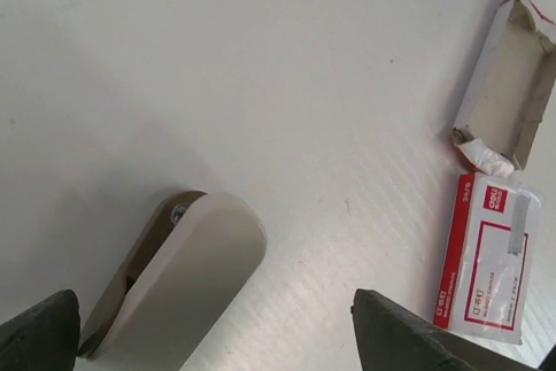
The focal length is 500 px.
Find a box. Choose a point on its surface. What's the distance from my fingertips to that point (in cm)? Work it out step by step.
Where the fingertips would meet: pixel (216, 302), depth: about 14.9 cm
Box: pixel (481, 298), depth: about 20.5 cm
Ahead = object depth - fingertip depth = 20.5 - 14.9 = 5.6 cm
Right of the fingertips: about 11.0 cm
Down from the fingertips: about 0.5 cm
Straight-line distance = sqrt(ahead^2 + right^2 + down^2) = sqrt(5.6^2 + 11.0^2 + 0.5^2) = 12.4 cm
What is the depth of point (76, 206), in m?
0.160
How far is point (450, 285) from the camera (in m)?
0.207
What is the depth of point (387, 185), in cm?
20.5
